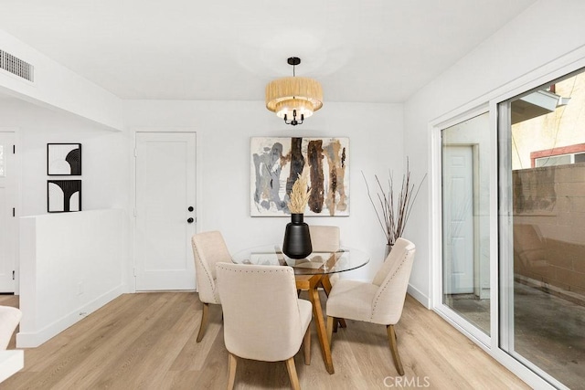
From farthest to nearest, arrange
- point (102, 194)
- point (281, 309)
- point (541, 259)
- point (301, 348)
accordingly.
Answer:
point (102, 194) > point (301, 348) > point (541, 259) > point (281, 309)

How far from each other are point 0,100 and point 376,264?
5.21 m

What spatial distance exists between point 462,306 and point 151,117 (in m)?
4.17

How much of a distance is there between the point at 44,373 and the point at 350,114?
394 cm

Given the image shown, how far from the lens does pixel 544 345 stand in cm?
201

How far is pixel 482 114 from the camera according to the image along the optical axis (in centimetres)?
258

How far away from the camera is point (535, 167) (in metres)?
2.01

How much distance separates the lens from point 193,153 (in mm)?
3875

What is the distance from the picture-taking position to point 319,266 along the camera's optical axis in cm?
229

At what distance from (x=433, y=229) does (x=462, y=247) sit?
40 cm

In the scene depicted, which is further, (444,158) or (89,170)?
(89,170)

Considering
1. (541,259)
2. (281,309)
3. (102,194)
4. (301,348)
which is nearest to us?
(281,309)

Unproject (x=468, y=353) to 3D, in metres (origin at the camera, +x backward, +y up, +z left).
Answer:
(-2.37, -1.25, -1.39)

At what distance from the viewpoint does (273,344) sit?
1.69 meters

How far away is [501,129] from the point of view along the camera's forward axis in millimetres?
2275

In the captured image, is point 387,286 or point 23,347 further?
point 23,347

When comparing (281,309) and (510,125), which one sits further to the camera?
(510,125)

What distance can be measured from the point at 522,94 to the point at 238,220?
312 centimetres

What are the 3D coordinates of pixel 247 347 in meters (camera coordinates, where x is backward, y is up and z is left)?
(-1.72, -0.88, 0.26)

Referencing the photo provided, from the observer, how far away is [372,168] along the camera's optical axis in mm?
3998

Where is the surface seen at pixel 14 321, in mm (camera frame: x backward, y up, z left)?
(-1061, -451, 988)

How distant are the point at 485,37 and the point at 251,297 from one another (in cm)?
260

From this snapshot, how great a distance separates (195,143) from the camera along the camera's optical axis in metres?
3.88
